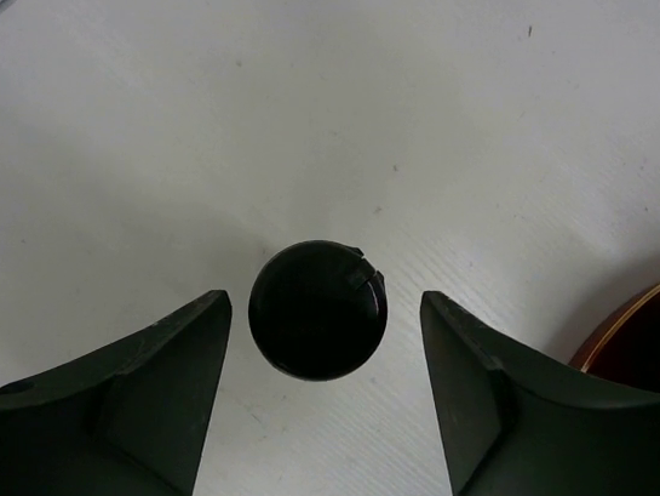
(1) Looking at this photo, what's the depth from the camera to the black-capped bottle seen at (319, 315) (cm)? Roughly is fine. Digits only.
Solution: 14
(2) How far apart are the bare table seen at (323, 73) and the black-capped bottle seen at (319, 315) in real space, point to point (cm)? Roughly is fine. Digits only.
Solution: 16
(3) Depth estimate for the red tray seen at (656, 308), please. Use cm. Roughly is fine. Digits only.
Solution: 25
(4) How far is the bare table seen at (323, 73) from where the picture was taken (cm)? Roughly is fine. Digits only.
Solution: 25
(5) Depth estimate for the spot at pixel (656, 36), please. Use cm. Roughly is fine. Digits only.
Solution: 27
